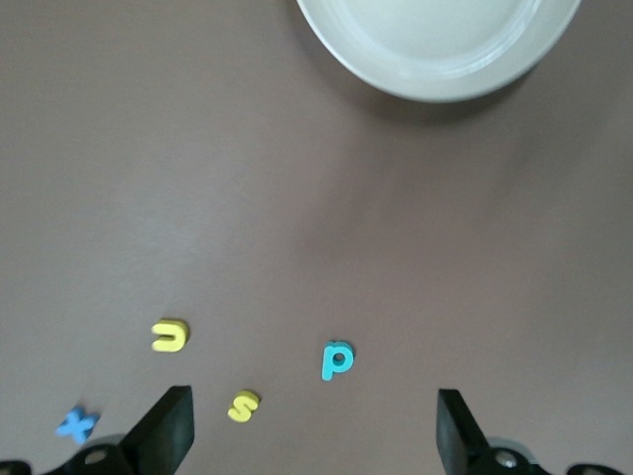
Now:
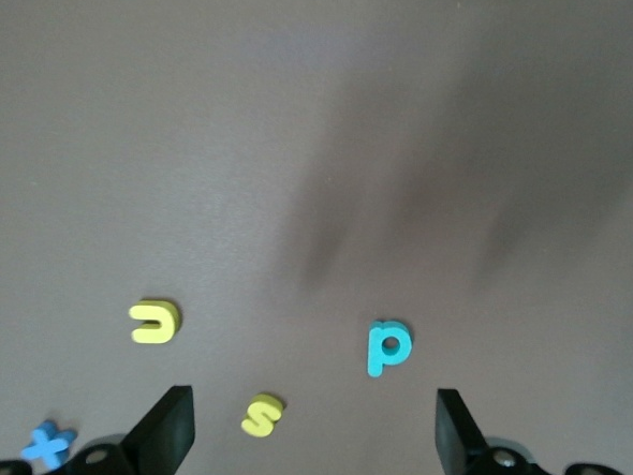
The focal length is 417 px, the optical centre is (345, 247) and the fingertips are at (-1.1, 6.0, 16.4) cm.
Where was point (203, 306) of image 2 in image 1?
[206, 325]
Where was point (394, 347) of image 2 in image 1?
[341, 360]
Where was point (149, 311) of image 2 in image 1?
[167, 328]
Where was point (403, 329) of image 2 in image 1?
[348, 348]
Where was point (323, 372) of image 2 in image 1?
[290, 376]
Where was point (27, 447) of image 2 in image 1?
[61, 426]
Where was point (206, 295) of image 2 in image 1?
[209, 317]
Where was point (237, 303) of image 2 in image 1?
[231, 324]
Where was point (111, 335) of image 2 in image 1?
[134, 344]
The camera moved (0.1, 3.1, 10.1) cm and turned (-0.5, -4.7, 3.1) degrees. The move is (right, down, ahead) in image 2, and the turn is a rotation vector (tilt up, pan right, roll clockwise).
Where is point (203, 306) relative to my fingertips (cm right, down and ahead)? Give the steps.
Match in image 1: (206, 325)
Lens distortion: small
Without the rotation = (206, 325) rotated by (0.5, 4.7, -3.1) degrees = (247, 326)
Disparity in x = 247 - 203 = 44 px
Pixels from centre = 247 - 345 = -98 px
Depth = (focal length × move right - pixels from centre × move ahead) / disparity = (417 × 0.1 - (-98) × 10.1) / 44 = (41.7 - (-989.8)) / 44 = 1031.5 / 44 = 23.4 cm
Right of the camera = (x - centre x) × depth / focal length = (203 - 345) × 23.4 / 417 = -8.0 cm
Down from the camera = (y - centre y) × depth / focal length = (306 - 247) × 23.4 / 417 = 3.3 cm
Offset = (right, down, depth) - fingertips = (-8.0, 3.3, 23.4) - (-1.1, 6.0, 16.4) = (-6.9, -2.7, 7.0) cm
Between the fingers? no
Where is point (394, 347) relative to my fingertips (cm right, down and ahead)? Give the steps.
Match in image 1: (341, 360)
Lens distortion: small
Without the rotation = (341, 360) rotated by (0.5, 4.7, -3.1) degrees = (381, 356)
Disparity in x = 381 - 394 = -13 px
Pixels from centre = 381 - 345 = 36 px
Depth = (focal length × move right - pixels from centre × move ahead) / disparity = (417 × 0.1 - 36 × 10.1) / (-13) = (41.7 - 363.6) / (-13) = -321.9 / (-13) = 24.8 cm
Right of the camera = (x - centre x) × depth / focal length = (394 - 345) × 24.8 / 417 = 2.9 cm
Down from the camera = (y - centre y) × depth / focal length = (347 - 247) × 24.8 / 417 = 5.9 cm
Offset = (right, down, depth) - fingertips = (2.9, 5.9, 24.8) - (-1.1, 6.0, 16.4) = (4.0, -0.1, 8.4) cm
Between the fingers? no
